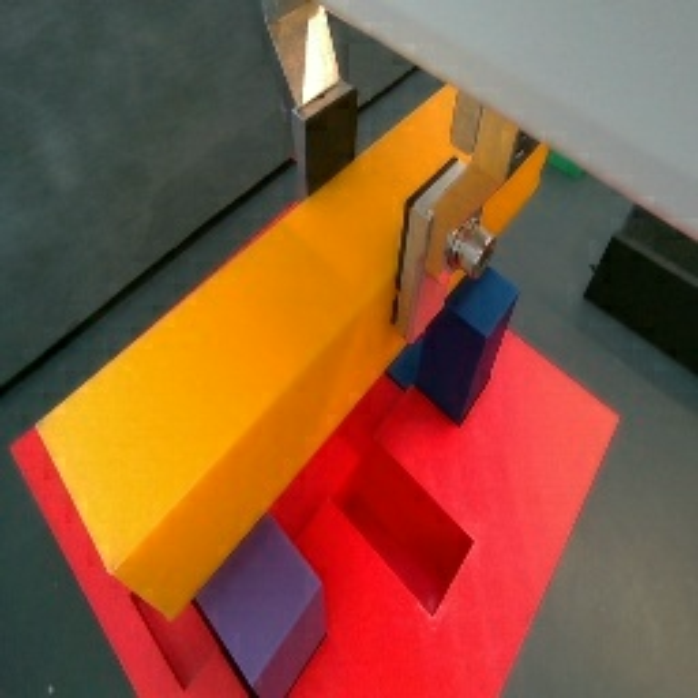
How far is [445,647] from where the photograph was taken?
6.97 inches

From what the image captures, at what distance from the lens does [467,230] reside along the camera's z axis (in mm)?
109

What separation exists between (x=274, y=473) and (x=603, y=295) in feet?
1.029

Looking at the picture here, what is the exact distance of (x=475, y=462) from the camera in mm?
217

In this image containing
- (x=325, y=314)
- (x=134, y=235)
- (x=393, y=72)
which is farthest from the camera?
(x=393, y=72)

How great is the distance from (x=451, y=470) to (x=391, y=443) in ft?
0.104

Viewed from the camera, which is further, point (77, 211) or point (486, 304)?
point (77, 211)

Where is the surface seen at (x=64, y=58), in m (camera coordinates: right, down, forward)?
(-0.205, -0.163, 0.313)

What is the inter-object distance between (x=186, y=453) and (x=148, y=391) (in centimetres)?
1.7

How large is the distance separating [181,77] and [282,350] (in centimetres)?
32.7

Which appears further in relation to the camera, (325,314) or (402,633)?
(402,633)

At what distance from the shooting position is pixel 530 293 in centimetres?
34.6

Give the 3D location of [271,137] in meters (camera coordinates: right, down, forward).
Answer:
(-0.066, -0.153, 0.405)

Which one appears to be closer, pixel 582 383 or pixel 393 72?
pixel 582 383

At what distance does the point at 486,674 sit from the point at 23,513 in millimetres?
268

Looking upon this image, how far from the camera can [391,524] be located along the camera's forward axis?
0.245m

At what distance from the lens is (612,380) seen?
30.6cm

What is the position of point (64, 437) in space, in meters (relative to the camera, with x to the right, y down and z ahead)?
(-0.064, 0.015, 0.098)

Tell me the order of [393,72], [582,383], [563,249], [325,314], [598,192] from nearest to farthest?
[325,314]
[582,383]
[563,249]
[598,192]
[393,72]

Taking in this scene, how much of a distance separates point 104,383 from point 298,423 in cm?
4.9

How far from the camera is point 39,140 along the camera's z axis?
0.304 metres

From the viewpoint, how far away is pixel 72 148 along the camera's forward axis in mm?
315

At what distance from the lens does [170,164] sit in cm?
35.4
